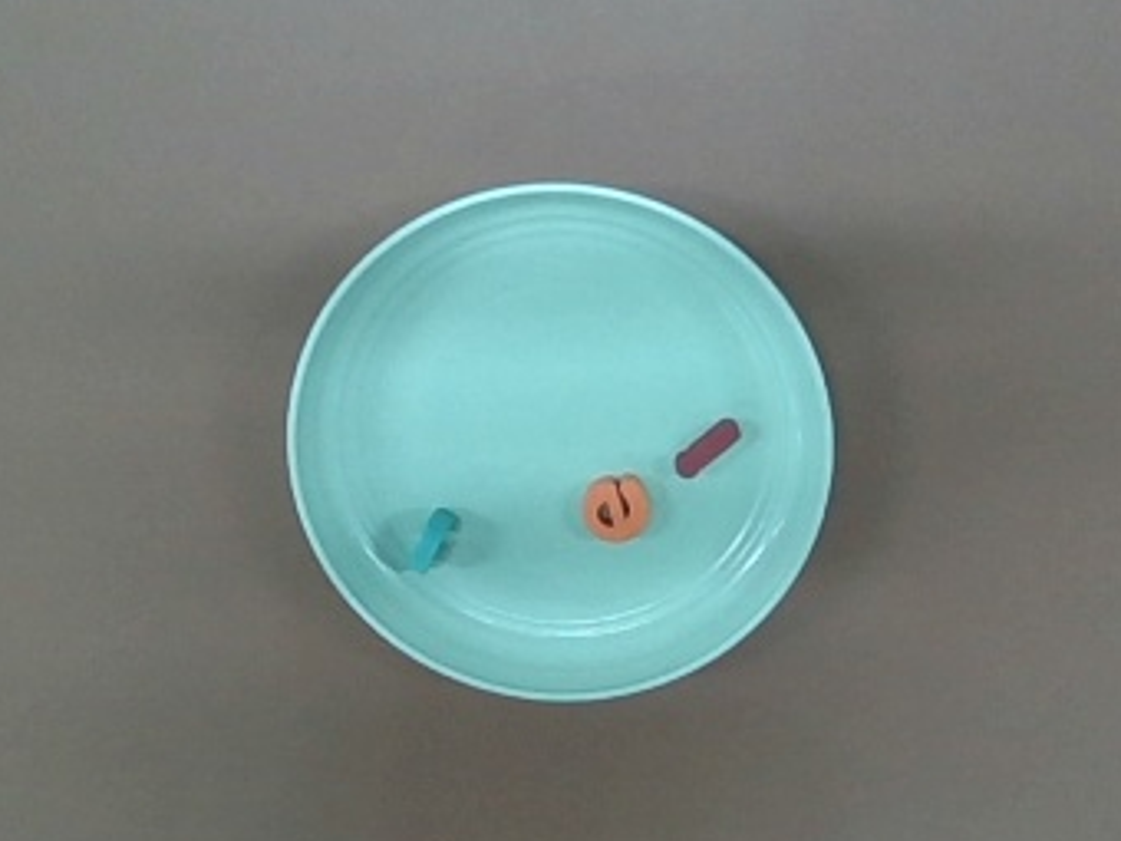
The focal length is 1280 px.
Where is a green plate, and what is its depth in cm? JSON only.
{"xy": [535, 344], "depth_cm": 47.3}
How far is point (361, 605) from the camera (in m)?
0.480
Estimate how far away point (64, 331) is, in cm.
47.5
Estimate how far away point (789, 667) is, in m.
0.517
